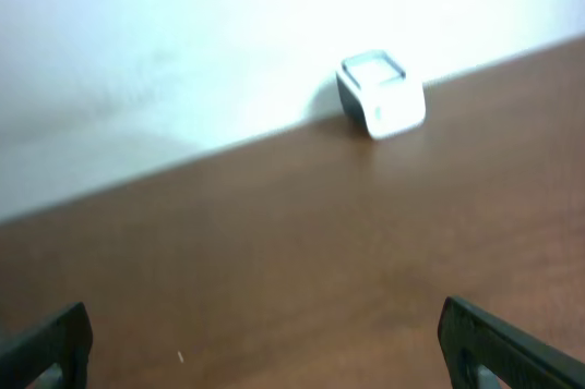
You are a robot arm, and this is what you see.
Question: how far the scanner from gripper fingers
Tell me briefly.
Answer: My estimate: 17.5 inches.

